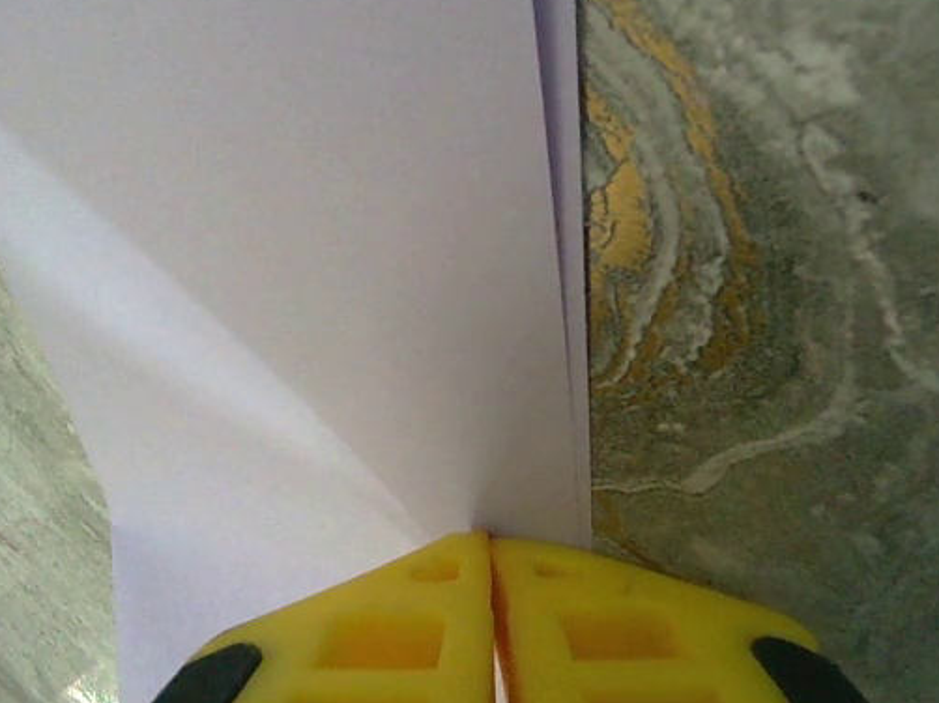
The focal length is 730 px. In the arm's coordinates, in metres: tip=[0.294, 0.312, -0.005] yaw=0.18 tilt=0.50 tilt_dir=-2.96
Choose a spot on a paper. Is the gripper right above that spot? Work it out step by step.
Paper: at (279, 212)
Going straight down, the gripper lands at: (511, 563)
Gap right in the picture ≈ -0.026 m
Gap up in the picture ≈ 0.045 m
Picture right, in the arm's axes = (cos(yaw), sin(yaw)) = (cos(0.18), sin(0.18)) = (0.984, 0.179)
Picture up, in the arm's axes = (-sin(yaw), cos(yaw)) = (-0.179, 0.984)
Move = gap right · picture right + gap up · picture up = -0.026 · (0.984, 0.179) + 0.045 · (-0.179, 0.984) = (-0.034, 0.040) m
Target = tip + move = (0.294, 0.312) + (-0.034, 0.040) = (0.260, 0.352) m
Length of the move = √((-0.034)² + 0.040²) = 0.052 m
Lined up (within 0.02 m)? 0.052 ≥ 0.02, so no
